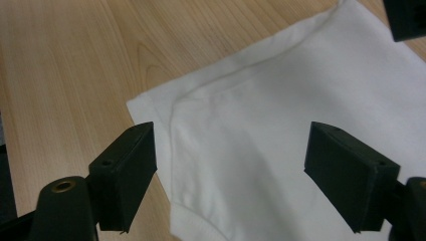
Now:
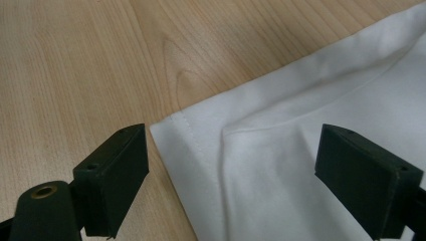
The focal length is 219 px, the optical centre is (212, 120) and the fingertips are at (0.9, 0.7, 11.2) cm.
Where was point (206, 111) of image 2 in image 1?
[164, 91]
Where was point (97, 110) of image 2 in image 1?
[92, 94]
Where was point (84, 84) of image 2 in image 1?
[83, 77]
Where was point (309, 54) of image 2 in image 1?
[240, 50]
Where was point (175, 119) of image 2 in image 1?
[143, 97]
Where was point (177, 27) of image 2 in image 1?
[148, 36]
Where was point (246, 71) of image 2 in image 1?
[194, 64]
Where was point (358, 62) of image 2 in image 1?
[272, 55]
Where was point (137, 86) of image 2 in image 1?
[119, 77]
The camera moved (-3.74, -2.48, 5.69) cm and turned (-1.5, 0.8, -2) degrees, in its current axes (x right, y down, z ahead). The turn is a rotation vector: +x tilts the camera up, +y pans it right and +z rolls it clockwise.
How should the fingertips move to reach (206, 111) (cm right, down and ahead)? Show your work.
In image 1: (164, 91)
Lens distortion: small
Without the rotation = (164, 91) rotated by (1.5, -0.8, 2) degrees = (162, 83)
Disparity in x = 162 - 206 = -44 px
Pixels from centre = 162 - 212 = -50 px
Depth = (focal length × move right - pixels from centre × move ahead) / disparity = (219 × (-3.74) - (-50) × 5.69) / (-44) = (-819.06 - (-284.5)) / (-44) = -534.56 / (-44) = 12.1 cm
Right of the camera = (x - centre x) × depth / focal length = (206 - 212) × 12.1 / 219 = -0.3 cm
Down from the camera = (y - centre y) × depth / focal length = (111 - 120) × 12.1 / 219 = -0.5 cm
Offset = (right, down, depth) - fingertips = (-0.3, -0.5, 12.1) - (0.9, 0.7, 11.2) = (-1.2, -1.2, 0.9) cm
Between the fingers? maybe
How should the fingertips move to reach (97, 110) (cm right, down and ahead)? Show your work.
In image 1: (92, 94)
Lens distortion: small
Without the rotation = (92, 94) rotated by (1.5, -0.8, 2) degrees = (89, 84)
Disparity in y = 84 - 110 = -26 px
Pixels from centre = 84 - 120 = -36 px
Depth = (focal length × move down - pixels from centre × move ahead) / disparity = (219 × (-2.48) - (-36) × 5.69) / (-26) = (-543.12 - (-204.84)) / (-26) = -338.28 / (-26) = 13.0 cm
Right of the camera = (x - centre x) × depth / focal length = (97 - 212) × 13.0 / 219 = -6.8 cm
Down from the camera = (y - centre y) × depth / focal length = (110 - 120) × 13.0 / 219 = -0.6 cm
Offset = (right, down, depth) - fingertips = (-6.8, -0.6, 13.0) - (0.9, 0.7, 11.2) = (-7.7, -1.3, 1.8) cm
Between the fingers? no
